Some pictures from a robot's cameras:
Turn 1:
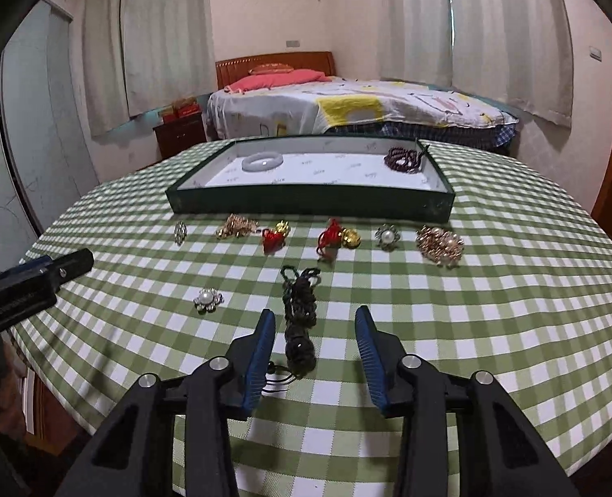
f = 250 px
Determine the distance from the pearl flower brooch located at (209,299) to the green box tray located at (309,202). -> The estimated distance from the green box tray located at (309,202) to the pearl flower brooch located at (209,299) is 5.3in.
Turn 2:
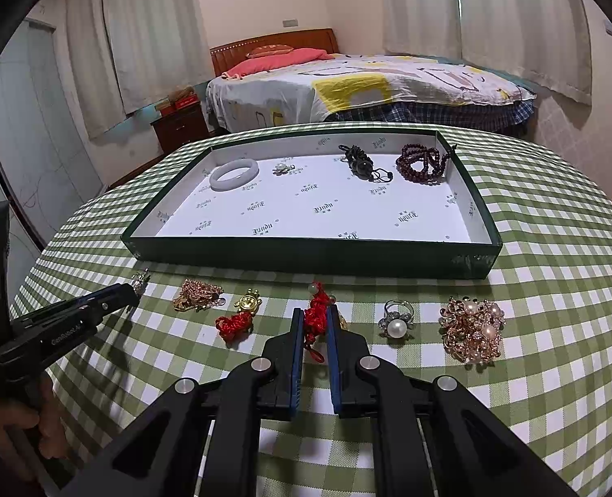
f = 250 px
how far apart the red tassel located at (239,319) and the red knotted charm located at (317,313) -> The vector from the red tassel located at (239,319) to the red knotted charm located at (317,313) has a length of 2.1in.
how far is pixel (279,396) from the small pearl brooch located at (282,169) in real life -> distance from the small pearl brooch located at (282,169) to pixel (279,396) is roughly 11.2in
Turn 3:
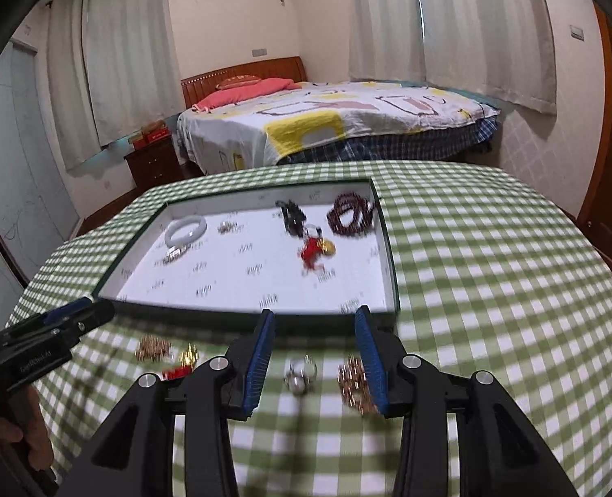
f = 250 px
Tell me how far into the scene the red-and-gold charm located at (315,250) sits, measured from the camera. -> The photo places the red-and-gold charm located at (315,250) at a depth of 10.1in.
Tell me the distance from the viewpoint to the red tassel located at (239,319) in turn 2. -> Looking through the camera, the red tassel located at (239,319) in turn 2 is about 6.0in away.
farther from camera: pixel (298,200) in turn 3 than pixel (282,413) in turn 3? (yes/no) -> yes
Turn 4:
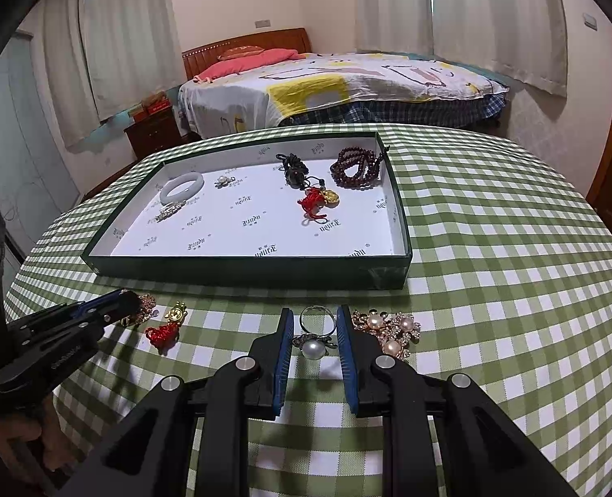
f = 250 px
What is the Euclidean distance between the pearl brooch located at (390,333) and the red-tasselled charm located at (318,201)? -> Measured in 3D, the distance from the pearl brooch located at (390,333) to the red-tasselled charm located at (318,201) is 5.7in.
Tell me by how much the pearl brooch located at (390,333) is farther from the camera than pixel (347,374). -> Depth-wise, the pearl brooch located at (390,333) exceeds pixel (347,374) by 2.0in.
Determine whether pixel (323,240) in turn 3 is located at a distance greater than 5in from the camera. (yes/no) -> yes
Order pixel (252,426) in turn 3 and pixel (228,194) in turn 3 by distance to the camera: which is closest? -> When pixel (252,426) in turn 3 and pixel (228,194) in turn 3 are compared by distance to the camera, the closer is pixel (252,426) in turn 3.
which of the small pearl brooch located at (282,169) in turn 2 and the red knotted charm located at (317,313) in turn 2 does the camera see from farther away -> Comparing the small pearl brooch located at (282,169) in turn 2 with the red knotted charm located at (317,313) in turn 2, the object at greater depth is the small pearl brooch.
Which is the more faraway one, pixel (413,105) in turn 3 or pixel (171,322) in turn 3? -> Measured from the camera, the farther of pixel (413,105) in turn 3 and pixel (171,322) in turn 3 is pixel (413,105) in turn 3.
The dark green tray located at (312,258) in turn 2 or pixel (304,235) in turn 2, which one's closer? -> For pixel (304,235) in turn 2 versus the dark green tray located at (312,258) in turn 2, closer to the camera is the dark green tray located at (312,258) in turn 2.
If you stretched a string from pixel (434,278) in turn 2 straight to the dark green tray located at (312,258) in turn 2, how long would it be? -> The vector from pixel (434,278) in turn 2 to the dark green tray located at (312,258) in turn 2 has a length of 3.4in.
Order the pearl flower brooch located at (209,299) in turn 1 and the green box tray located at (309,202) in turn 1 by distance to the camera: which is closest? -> Measured from the camera, the closer of the pearl flower brooch located at (209,299) in turn 1 and the green box tray located at (309,202) in turn 1 is the pearl flower brooch.
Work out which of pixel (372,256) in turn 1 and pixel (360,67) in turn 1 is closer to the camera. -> Of pixel (360,67) in turn 1 and pixel (372,256) in turn 1, the one nearer the lens is pixel (372,256) in turn 1.
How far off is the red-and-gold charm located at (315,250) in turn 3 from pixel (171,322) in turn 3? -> Between pixel (171,322) in turn 3 and the red-and-gold charm located at (315,250) in turn 3, the distance is 6.4in.
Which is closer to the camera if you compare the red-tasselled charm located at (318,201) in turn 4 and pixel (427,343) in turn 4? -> Of the two, the red-tasselled charm located at (318,201) in turn 4 and pixel (427,343) in turn 4, the one nearest the camera is pixel (427,343) in turn 4.
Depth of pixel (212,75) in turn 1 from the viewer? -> The distance from the camera to pixel (212,75) in turn 1 comes out to 74.9in.
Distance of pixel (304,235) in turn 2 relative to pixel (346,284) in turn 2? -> The real-world distance between pixel (346,284) in turn 2 and pixel (304,235) in turn 2 is approximately 2.4in.
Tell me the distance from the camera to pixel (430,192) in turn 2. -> Pixel (430,192) in turn 2 has a depth from the camera of 8.9in.
